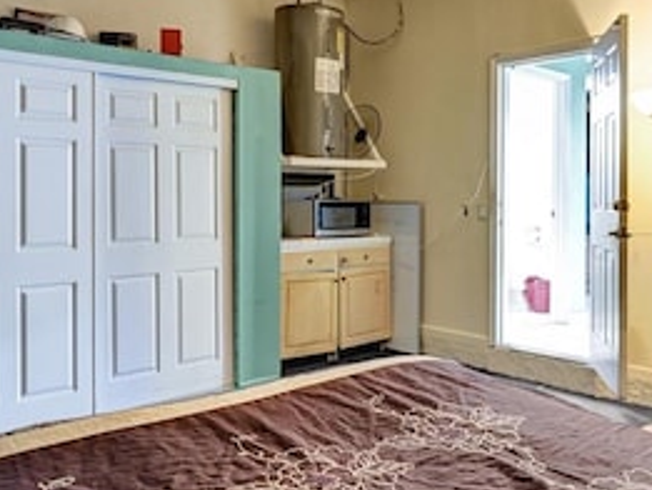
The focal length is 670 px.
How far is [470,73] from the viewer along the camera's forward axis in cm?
445

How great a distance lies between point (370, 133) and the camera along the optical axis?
205 inches

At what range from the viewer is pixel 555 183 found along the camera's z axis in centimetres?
598

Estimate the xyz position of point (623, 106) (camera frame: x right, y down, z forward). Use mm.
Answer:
(1605, -745, 3359)

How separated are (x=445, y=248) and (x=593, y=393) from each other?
1.41 metres

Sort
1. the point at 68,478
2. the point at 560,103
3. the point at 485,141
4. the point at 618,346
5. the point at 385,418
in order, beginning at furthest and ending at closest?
the point at 560,103 > the point at 485,141 > the point at 618,346 > the point at 385,418 > the point at 68,478

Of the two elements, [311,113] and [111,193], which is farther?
[311,113]

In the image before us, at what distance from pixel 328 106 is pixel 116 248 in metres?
1.80

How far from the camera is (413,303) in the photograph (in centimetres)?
495

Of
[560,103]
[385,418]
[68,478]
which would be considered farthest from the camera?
[560,103]

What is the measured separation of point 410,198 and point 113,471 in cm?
376

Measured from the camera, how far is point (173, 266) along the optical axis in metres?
3.96

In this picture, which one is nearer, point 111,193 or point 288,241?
point 111,193

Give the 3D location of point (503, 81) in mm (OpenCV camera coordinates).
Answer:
(1207, -1102, 4299)

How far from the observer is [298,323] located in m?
4.59

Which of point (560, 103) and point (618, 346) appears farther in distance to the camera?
point (560, 103)

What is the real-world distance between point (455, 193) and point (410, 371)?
8.95 ft

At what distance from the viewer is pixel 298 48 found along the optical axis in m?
4.65

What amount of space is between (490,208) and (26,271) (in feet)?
8.91

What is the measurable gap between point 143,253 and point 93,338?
19.9 inches

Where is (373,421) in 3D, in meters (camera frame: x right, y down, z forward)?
(0.13, 0.44, 1.70)

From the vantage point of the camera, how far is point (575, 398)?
3930 mm

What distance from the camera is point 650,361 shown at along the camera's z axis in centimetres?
356
